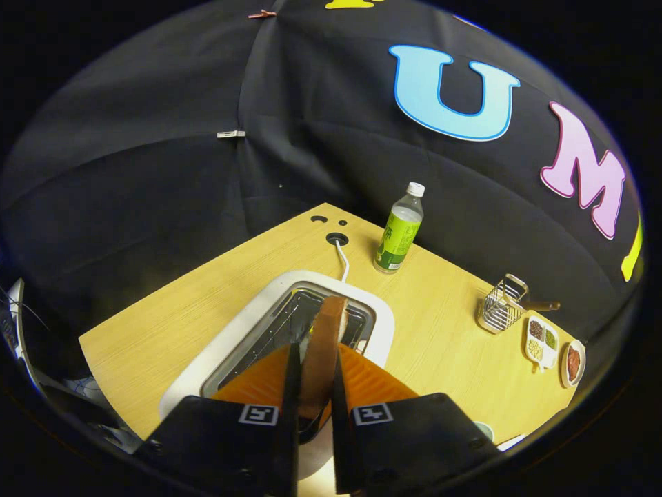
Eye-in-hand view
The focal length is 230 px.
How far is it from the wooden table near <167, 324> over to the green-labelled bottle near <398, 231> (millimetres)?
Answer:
~468 mm.
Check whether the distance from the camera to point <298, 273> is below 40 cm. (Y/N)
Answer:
Y.
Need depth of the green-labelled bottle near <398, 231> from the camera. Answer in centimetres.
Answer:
~42.9 cm.
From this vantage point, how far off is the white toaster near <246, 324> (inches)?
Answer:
~6.0 in.
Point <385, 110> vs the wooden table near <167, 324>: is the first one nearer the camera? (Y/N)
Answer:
N.
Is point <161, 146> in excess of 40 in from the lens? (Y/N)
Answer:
N.
